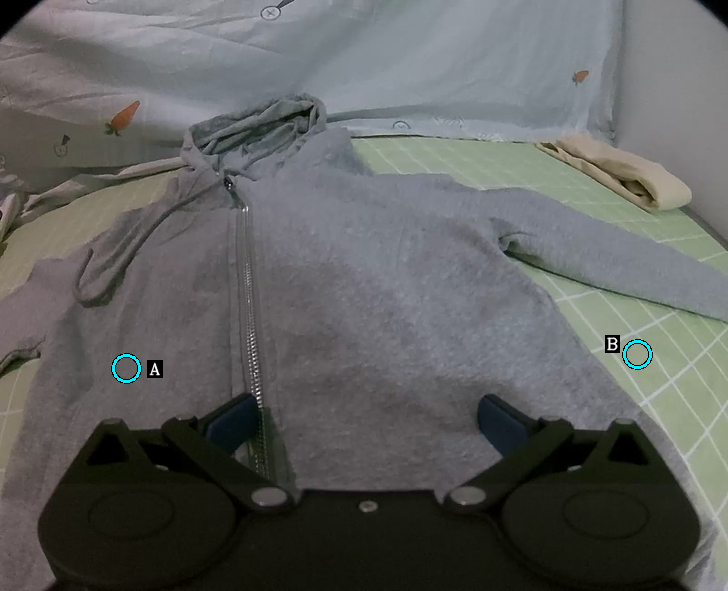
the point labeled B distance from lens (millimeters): 177
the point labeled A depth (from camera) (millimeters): 164
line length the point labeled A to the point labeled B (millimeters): 328
